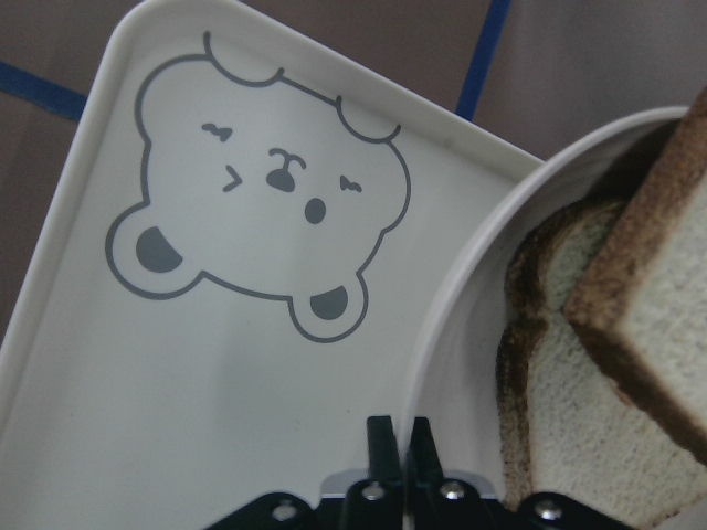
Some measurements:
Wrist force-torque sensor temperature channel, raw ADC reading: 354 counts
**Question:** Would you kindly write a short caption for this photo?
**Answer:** A gripper holds the rim of a white bowl of sliced bread beside a tray with a cartoon bear face.

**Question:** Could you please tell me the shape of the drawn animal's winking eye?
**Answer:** An angled chevron

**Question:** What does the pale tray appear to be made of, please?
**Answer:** It appears to be made of smooth plastic.

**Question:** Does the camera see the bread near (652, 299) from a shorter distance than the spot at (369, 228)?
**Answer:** Yes

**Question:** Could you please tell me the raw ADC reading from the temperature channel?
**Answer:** 354 counts

